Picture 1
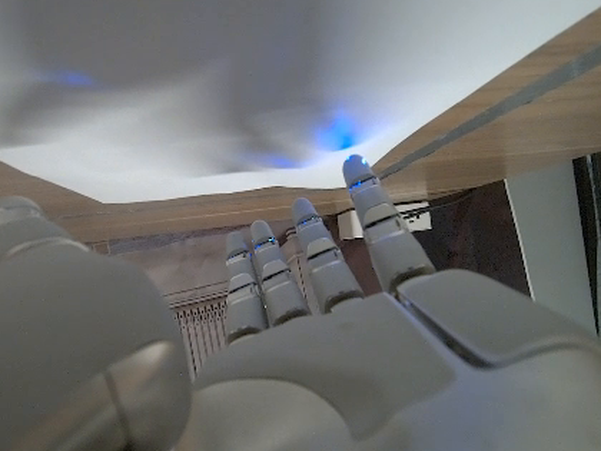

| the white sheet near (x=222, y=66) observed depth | 3.9 in. |
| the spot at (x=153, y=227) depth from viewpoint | 17.4 in. |
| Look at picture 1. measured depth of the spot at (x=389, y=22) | 3.8 in. |
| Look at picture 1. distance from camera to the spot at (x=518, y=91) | 6.6 in. |
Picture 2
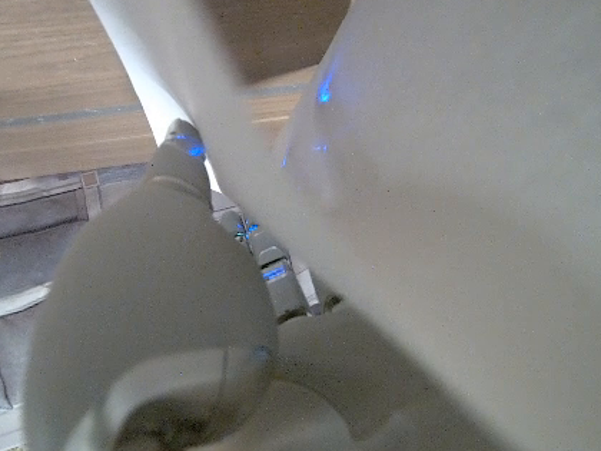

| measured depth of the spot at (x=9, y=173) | 17.0 in. |
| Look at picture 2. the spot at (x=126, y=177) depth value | 20.9 in. |
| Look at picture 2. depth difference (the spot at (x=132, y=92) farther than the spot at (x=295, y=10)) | 2.3 in. |
